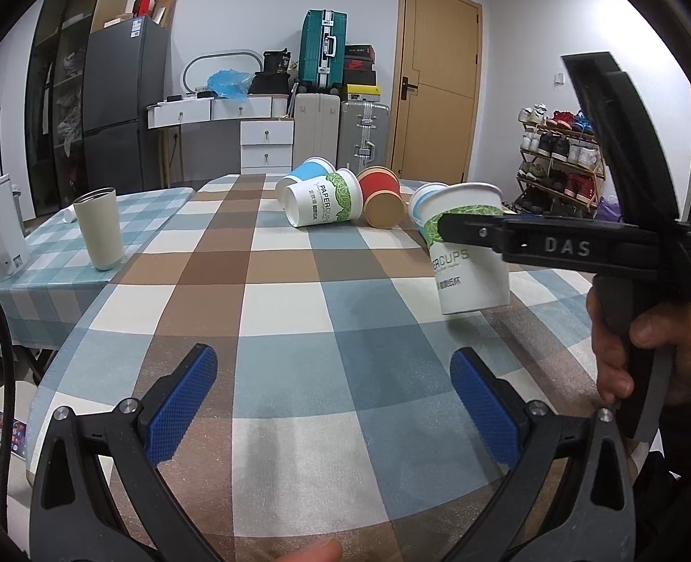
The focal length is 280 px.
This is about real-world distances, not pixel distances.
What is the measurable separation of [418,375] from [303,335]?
0.101m

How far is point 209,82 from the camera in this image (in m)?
1.651

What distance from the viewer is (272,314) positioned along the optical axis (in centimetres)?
25.1

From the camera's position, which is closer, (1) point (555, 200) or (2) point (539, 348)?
(2) point (539, 348)

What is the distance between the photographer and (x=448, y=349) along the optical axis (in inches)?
9.02

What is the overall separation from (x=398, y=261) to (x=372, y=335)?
142 mm

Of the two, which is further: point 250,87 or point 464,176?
point 464,176

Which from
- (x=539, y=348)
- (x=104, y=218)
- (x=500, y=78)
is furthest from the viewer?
(x=500, y=78)

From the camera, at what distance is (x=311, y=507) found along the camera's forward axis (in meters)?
0.112

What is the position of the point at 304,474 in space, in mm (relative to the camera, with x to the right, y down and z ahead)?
(-22, 111, 131)

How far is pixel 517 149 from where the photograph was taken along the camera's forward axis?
2322 millimetres

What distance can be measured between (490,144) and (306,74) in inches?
88.40

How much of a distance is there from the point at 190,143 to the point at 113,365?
8.053 feet

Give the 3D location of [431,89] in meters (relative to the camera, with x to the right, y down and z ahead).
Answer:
(0.958, -2.054, 2.404)

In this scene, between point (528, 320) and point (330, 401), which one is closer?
point (330, 401)

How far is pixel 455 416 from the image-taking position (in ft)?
0.561

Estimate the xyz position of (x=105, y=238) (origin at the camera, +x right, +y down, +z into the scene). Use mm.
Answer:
(-489, -82, 409)

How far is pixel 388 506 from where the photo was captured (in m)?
0.115

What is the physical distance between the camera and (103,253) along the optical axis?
41.7 cm

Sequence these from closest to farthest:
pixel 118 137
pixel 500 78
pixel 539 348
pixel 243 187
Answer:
1. pixel 539 348
2. pixel 243 187
3. pixel 118 137
4. pixel 500 78

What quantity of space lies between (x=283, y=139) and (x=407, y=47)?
177.0 centimetres

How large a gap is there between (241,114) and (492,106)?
2.771m

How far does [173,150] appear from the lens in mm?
1941
